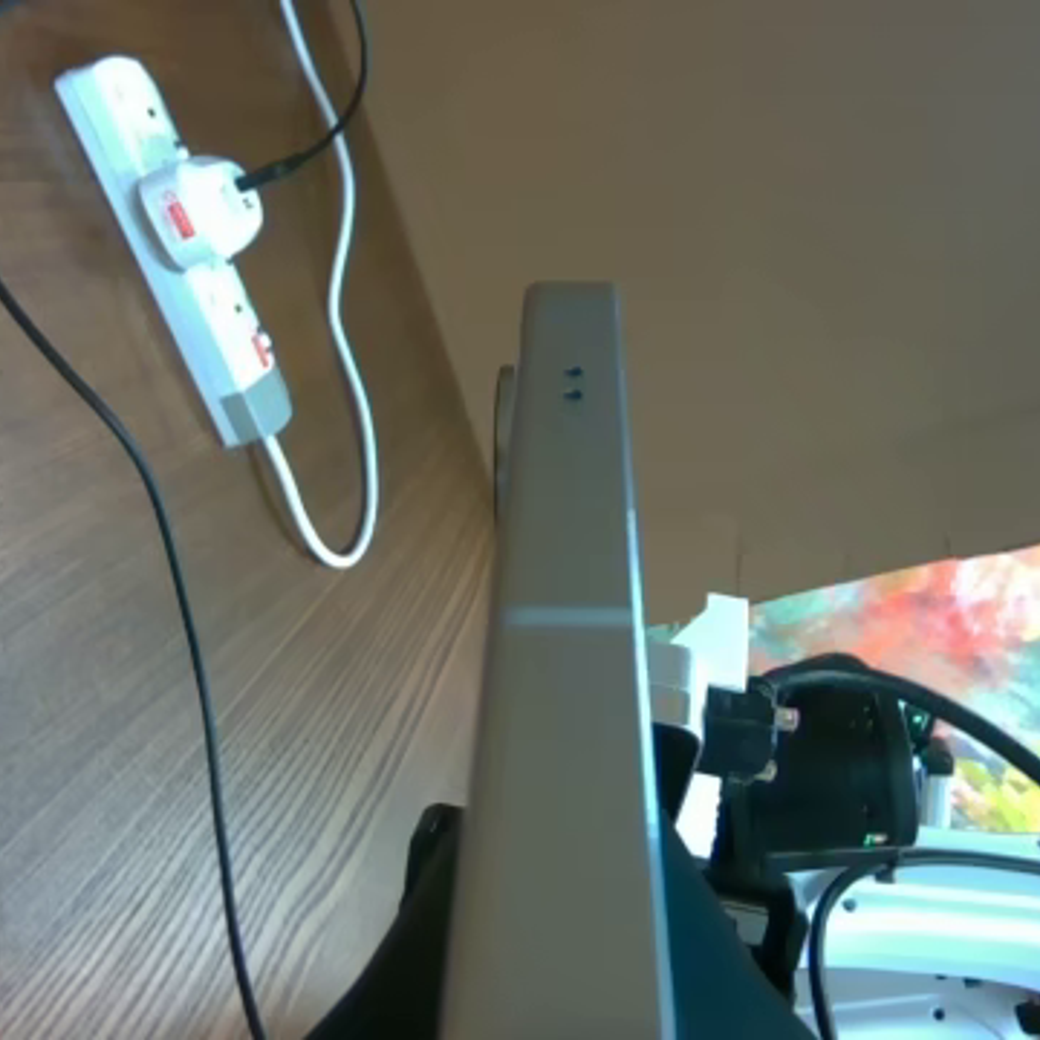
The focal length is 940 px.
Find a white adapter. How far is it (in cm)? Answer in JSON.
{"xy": [189, 218], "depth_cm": 45.5}
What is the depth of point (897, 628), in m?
2.463
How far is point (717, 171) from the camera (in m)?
0.820
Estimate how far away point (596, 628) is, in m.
0.083
